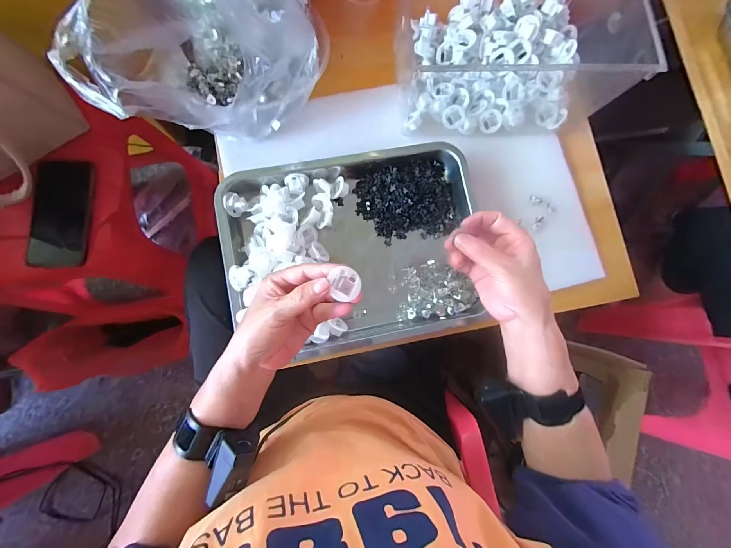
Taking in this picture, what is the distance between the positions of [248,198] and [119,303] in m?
0.93

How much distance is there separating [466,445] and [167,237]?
1.19 m

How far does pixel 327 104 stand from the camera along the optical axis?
0.48 metres

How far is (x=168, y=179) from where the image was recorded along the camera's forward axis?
116.0cm

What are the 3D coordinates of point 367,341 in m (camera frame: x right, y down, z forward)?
(0.002, 0.101, 0.463)

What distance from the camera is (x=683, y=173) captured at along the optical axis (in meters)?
1.10

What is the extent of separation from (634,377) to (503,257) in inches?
23.11

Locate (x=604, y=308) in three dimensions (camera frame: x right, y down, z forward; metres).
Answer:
(0.775, 0.113, 1.007)

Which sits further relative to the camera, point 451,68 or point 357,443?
point 451,68

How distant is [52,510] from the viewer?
1011 mm

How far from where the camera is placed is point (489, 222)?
341 mm

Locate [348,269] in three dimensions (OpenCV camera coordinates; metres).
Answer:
(-0.017, -0.004, 0.307)

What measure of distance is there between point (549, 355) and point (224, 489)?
1.152ft

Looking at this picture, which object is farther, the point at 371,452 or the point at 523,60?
the point at 523,60

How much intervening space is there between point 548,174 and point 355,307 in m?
0.39

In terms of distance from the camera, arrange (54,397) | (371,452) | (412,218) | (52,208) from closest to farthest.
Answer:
(371,452) → (412,218) → (52,208) → (54,397)

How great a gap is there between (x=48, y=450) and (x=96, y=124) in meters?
0.97

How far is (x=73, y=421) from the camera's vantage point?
1.12 m

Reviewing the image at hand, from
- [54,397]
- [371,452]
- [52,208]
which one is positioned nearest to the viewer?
[371,452]

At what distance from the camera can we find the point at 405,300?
0.47 m

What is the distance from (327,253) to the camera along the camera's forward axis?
471 millimetres

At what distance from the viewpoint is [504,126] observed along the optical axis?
0.51 m

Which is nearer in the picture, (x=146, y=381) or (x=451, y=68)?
(x=451, y=68)
